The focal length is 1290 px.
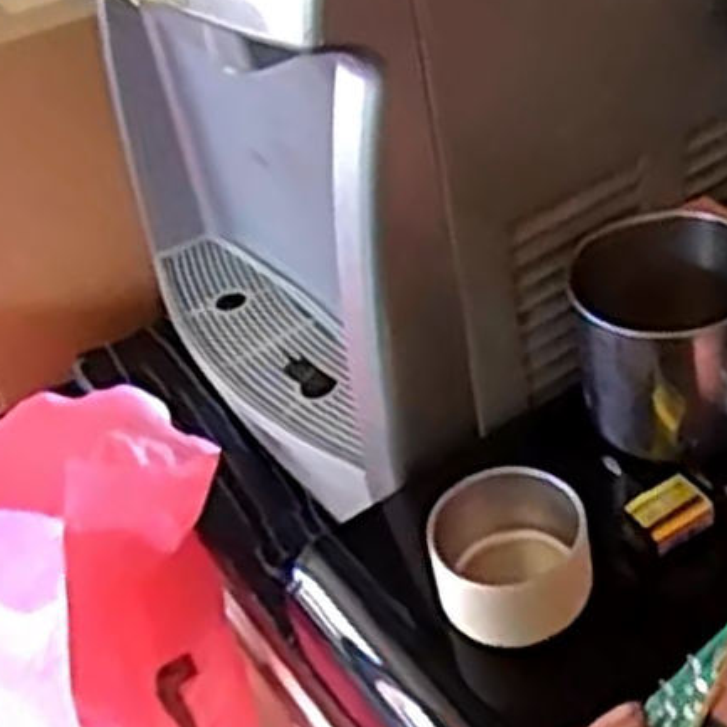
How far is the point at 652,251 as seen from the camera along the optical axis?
0.586m

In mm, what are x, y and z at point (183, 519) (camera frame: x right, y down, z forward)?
(-94, 82, 716)

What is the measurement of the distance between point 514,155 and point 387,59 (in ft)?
0.315

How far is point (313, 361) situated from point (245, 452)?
10.1 centimetres

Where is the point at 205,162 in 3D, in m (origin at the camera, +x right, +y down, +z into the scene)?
(-0.095, -0.123, 0.791)

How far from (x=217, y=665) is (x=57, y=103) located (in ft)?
1.251

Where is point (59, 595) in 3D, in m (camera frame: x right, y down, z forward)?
(-0.148, 0.113, 0.675)

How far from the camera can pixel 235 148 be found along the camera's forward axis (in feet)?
2.501

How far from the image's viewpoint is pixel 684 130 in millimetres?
619

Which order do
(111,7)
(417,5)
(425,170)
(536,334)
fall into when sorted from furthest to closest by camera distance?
(111,7) → (536,334) → (425,170) → (417,5)

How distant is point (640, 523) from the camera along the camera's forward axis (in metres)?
0.568

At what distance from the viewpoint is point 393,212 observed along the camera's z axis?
1.845 ft

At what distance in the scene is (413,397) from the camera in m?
0.619

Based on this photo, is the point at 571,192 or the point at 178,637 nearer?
the point at 571,192

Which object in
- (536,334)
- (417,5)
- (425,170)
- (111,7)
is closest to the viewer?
(417,5)

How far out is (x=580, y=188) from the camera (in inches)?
23.86

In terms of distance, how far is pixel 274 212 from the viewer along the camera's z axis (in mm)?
781

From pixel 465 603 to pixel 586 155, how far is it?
8.54 inches

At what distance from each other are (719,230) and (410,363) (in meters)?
0.159

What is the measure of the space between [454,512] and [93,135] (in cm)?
45.6

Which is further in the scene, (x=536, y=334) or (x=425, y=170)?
(x=536, y=334)

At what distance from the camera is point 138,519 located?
0.687 m

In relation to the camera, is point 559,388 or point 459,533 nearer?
point 459,533
